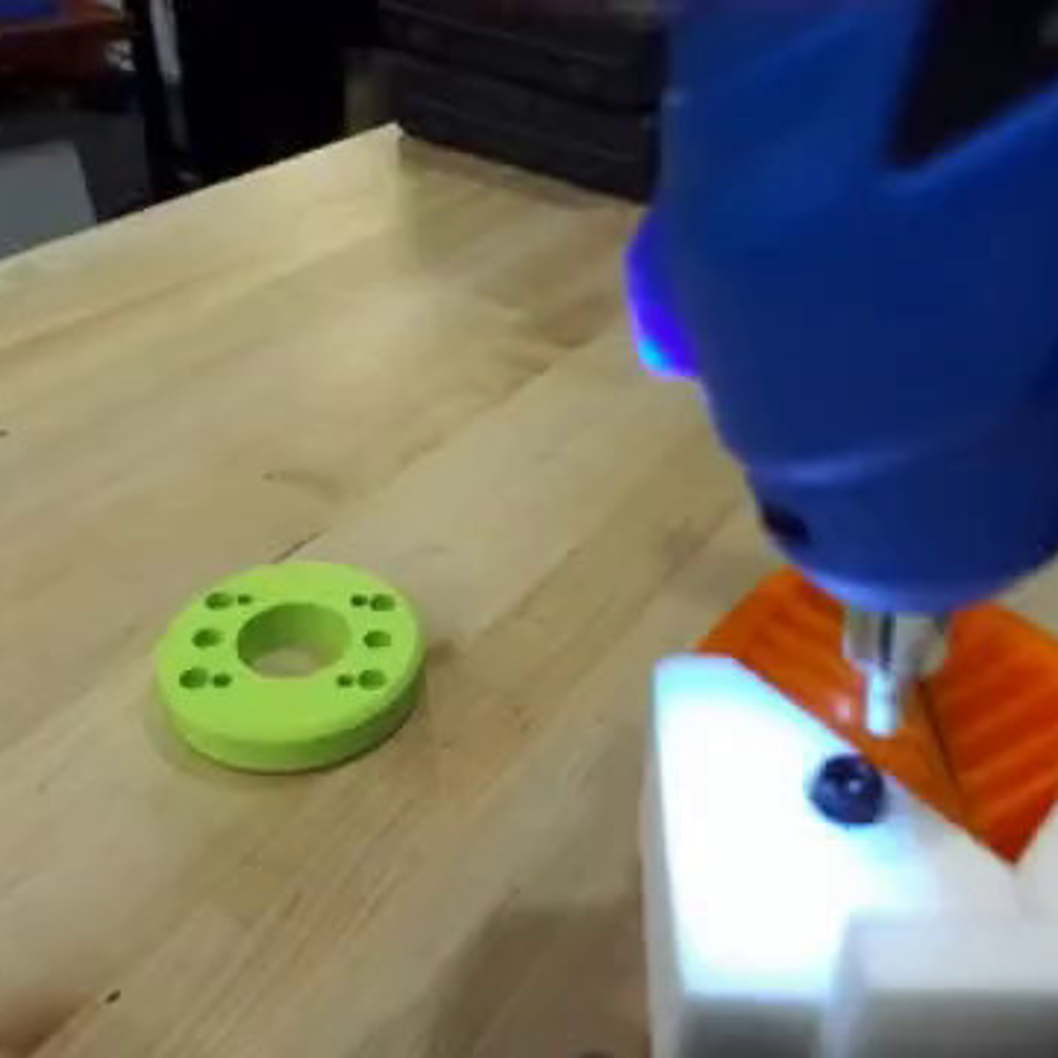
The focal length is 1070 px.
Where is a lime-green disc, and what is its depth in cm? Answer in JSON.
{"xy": [292, 650], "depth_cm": 39.2}
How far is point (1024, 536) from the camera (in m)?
0.120
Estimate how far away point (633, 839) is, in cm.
34.2
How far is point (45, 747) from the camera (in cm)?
35.1
